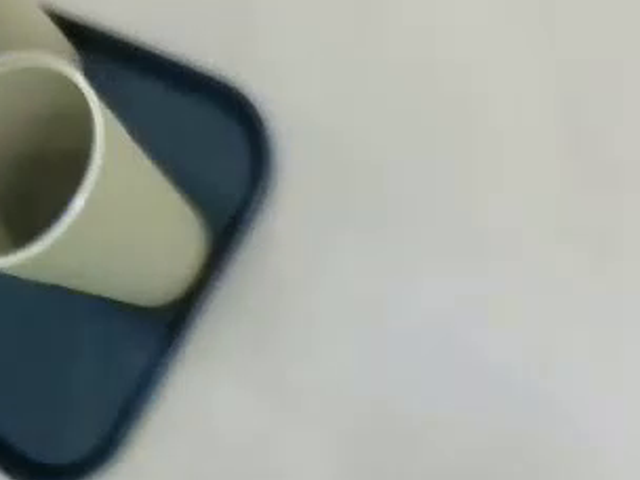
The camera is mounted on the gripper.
Please report the distance between the lens and the spot at column 47, row 108. Report lengths in millimeters. Roughly is fine.
The spot at column 47, row 108 sits about 320 mm away.
Compute the depth of the spot at column 245, row 356 in camera coordinates. Report lengths in millimeters. Roughly is fine.
It's 406 mm away.
Determine whether the spot at column 169, row 354 is positioned at a distance of less than 500 mm from the camera.
yes
Determine whether the spot at column 634, row 392 is positioned at a distance of less than 900 mm from the camera.
yes
In this picture, how far from the camera is the spot at column 211, row 365? Report lengths in millimeters. Roughly is fine.
About 408 mm from the camera.
Depth reading at the spot at column 310, row 95? Report lengths in millimeters. Roughly is fine.
The camera is 437 mm from the spot at column 310, row 95.
How far would I have to move to get from the spot at column 211, row 365 to the spot at column 310, row 95 in a straight line? Report lengths in millimeters. Roughly is fine.
That's roughly 164 mm.
